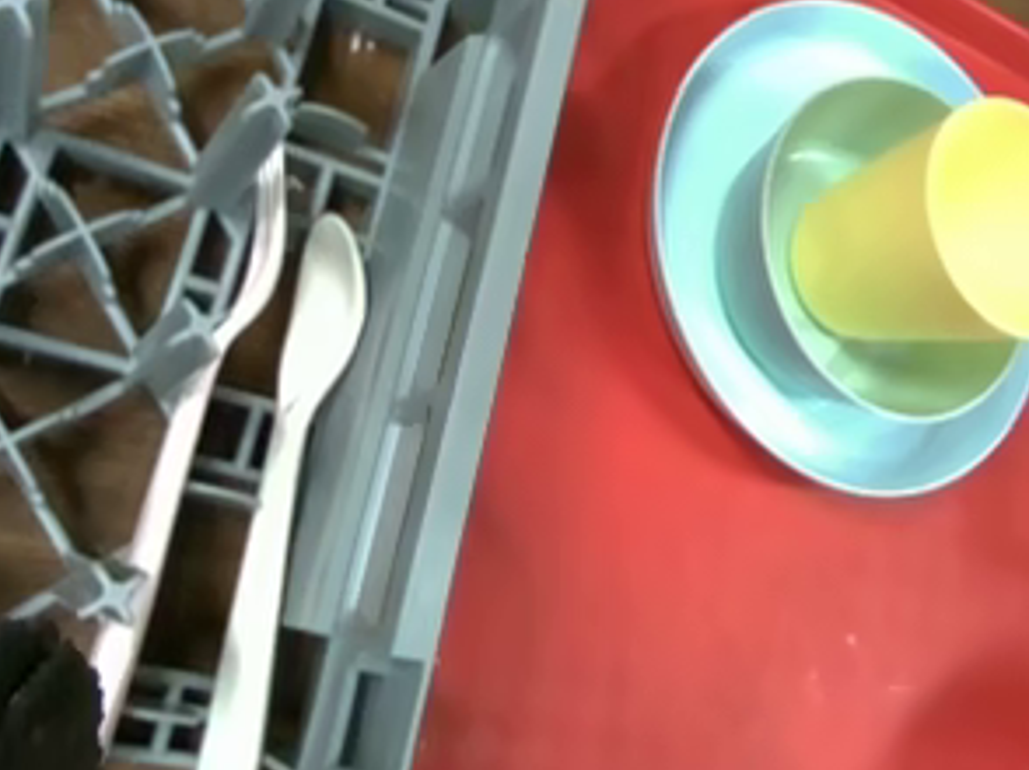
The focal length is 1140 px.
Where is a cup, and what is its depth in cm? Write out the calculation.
Position in the image: (953, 239)
Edge pixels: (946, 117), (946, 341)
Apparent size = 341 - 117 = 224 px
Actual size: about 6.9 cm
Distance from the camera = focal length * actual size / apparent size = 1140 * 6.9 / 224 = 35.1 cm
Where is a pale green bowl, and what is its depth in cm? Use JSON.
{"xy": [911, 379], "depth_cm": 39.7}
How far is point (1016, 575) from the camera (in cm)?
44.8
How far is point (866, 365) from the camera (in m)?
0.403
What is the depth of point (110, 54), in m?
0.305
